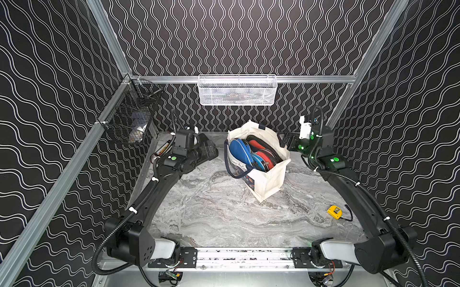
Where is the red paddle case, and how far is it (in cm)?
(269, 155), 88.3 cm
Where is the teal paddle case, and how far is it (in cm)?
(258, 164), 84.8 cm
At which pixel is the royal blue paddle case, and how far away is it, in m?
(238, 147), 0.859 m
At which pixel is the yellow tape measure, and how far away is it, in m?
(333, 212), 0.853 m
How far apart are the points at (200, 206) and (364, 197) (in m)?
0.690
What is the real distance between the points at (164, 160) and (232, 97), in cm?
50.6
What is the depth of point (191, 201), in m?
0.923
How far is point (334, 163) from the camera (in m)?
0.533
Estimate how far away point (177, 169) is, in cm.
54.3
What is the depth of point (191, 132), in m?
0.630
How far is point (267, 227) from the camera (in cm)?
84.5
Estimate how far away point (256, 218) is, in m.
0.869
